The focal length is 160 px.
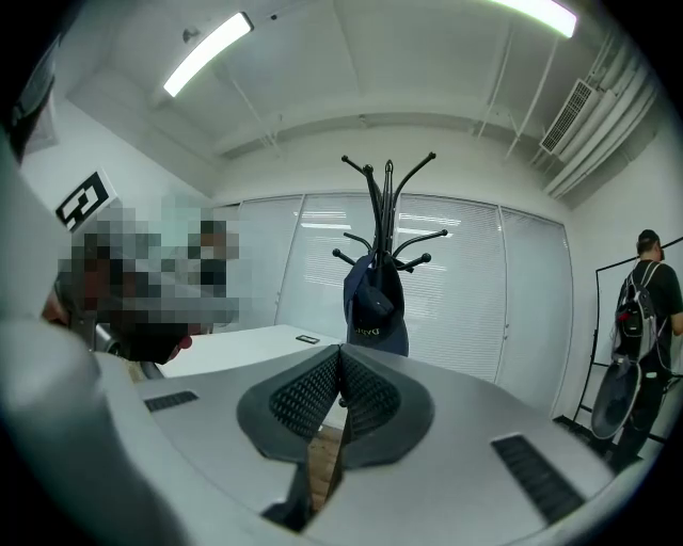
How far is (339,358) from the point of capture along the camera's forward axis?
97 millimetres

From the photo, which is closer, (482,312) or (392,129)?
(482,312)

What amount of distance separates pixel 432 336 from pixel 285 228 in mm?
1831

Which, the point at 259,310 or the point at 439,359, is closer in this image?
the point at 439,359

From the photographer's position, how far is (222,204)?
2.21 m

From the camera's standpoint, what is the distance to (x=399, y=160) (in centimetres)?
153.9

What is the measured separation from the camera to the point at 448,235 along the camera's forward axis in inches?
51.31

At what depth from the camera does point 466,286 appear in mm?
1196

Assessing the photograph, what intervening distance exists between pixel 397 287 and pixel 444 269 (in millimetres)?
1177

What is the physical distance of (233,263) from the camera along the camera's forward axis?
6.144ft

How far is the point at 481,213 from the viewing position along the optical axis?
4.049 ft

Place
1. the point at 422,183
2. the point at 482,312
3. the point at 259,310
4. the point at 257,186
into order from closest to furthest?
the point at 482,312, the point at 422,183, the point at 259,310, the point at 257,186

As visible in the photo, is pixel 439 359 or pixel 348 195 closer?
pixel 439 359

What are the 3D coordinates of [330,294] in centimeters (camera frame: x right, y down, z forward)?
(-11.7, 23.1, 149.1)

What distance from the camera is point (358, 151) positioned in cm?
168.9

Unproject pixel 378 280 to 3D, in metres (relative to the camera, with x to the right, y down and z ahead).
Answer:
(0.086, 0.026, 0.384)

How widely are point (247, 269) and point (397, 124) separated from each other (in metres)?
2.65

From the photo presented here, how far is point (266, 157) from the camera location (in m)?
2.10

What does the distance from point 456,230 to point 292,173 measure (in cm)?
202.3

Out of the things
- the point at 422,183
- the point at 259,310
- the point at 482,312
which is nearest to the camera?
the point at 482,312

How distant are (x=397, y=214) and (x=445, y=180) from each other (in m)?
0.67

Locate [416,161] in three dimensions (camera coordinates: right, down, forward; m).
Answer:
(0.814, -1.198, 1.485)

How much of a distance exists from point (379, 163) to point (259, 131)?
180.7 centimetres
